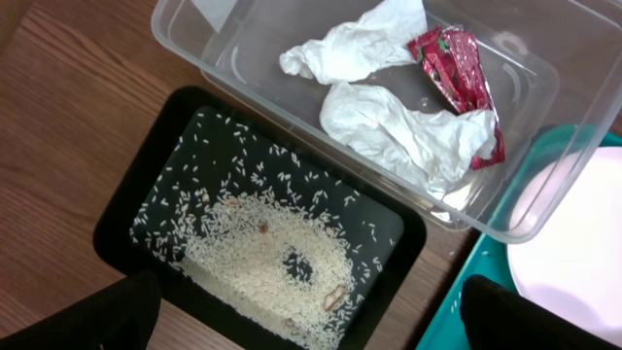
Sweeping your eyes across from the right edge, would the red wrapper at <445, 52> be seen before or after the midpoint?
before

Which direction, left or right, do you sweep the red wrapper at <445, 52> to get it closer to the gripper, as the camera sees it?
left

